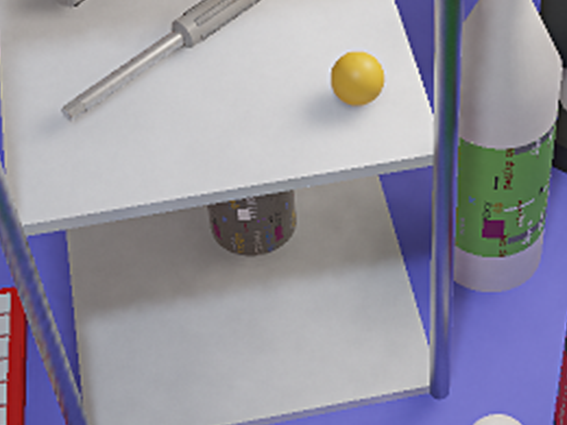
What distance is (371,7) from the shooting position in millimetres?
835

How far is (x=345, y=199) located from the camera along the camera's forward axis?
1.040 metres

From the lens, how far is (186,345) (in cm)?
96.4

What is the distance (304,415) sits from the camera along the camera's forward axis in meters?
0.927

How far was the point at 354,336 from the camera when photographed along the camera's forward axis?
958 millimetres

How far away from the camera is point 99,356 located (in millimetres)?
964
